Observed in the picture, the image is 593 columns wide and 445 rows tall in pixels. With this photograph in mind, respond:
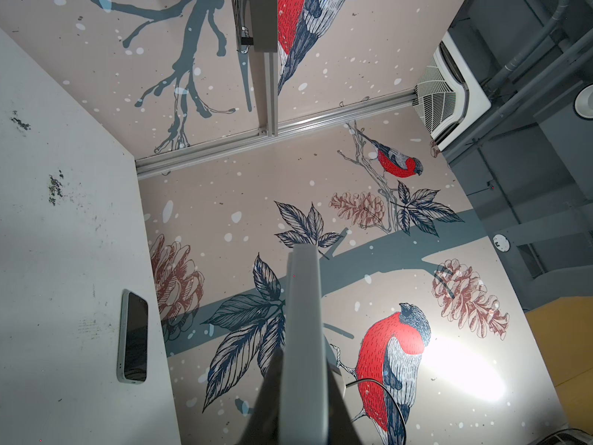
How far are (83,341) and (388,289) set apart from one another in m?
0.660

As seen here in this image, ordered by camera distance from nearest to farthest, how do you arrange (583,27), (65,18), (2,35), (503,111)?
(2,35)
(65,18)
(583,27)
(503,111)

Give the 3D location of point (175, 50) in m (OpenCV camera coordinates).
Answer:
(-0.247, -0.329, 0.503)

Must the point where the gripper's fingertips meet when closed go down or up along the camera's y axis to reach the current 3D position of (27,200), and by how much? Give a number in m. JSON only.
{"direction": "up", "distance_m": 0.076}

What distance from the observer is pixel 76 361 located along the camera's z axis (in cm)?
34.6

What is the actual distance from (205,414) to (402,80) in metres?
1.078

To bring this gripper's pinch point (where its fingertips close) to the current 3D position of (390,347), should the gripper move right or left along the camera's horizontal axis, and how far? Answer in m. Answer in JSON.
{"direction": "right", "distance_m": 0.250}

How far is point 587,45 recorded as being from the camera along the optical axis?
1.316 metres

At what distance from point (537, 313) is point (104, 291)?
2105mm

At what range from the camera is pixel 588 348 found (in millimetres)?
1007

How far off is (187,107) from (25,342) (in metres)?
0.540

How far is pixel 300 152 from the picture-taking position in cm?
81.4

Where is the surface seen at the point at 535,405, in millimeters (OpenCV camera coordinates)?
(635, 453, 674)

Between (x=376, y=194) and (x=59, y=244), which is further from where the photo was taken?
(x=376, y=194)

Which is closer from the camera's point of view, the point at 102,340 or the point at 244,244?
the point at 102,340

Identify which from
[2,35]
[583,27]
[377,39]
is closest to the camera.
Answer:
[2,35]

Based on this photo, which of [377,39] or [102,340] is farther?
[377,39]

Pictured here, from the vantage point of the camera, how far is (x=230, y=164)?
79.1cm

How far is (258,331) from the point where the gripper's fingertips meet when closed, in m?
0.623

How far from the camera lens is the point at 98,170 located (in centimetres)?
51.4

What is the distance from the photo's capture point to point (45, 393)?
0.957 ft

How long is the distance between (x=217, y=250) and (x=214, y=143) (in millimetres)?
314

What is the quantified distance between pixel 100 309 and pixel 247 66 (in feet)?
1.813

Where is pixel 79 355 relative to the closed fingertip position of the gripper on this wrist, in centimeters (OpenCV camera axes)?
(-30.1, 12.3, 25.6)

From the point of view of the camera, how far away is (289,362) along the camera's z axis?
2.69 inches

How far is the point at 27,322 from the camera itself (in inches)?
11.54

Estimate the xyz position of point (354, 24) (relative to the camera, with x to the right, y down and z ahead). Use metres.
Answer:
(0.139, -0.442, 0.587)
